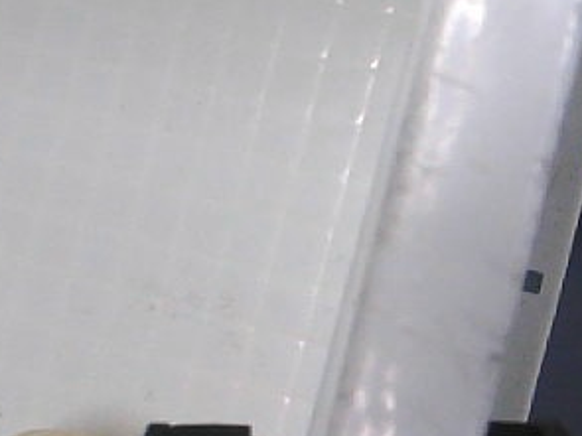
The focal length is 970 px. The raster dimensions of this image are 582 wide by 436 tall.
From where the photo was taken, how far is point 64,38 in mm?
369

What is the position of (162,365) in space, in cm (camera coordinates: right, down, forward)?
(-4.4, 5.1, 33.8)

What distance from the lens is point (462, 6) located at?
0.081 metres

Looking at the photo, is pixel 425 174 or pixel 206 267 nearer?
pixel 425 174

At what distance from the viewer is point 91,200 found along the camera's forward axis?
1.183 feet

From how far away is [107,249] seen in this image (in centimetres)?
35.5

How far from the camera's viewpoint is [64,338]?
0.352 metres

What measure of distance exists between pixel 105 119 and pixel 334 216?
101 mm

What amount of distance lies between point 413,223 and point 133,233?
11.04 inches

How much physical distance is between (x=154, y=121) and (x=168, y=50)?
0.085ft

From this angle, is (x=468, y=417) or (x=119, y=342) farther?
(x=119, y=342)

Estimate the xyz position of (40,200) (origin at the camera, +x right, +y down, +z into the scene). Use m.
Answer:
(-0.092, -0.006, 0.367)

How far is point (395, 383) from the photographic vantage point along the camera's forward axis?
0.080 metres

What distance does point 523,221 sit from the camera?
0.080 m

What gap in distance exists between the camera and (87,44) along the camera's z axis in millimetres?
366

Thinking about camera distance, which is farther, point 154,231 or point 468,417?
point 154,231

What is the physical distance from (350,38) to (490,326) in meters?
0.249

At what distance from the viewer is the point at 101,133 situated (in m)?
0.364

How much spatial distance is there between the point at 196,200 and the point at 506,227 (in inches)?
10.76

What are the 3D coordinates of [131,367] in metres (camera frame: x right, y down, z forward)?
(-0.055, 0.052, 0.342)
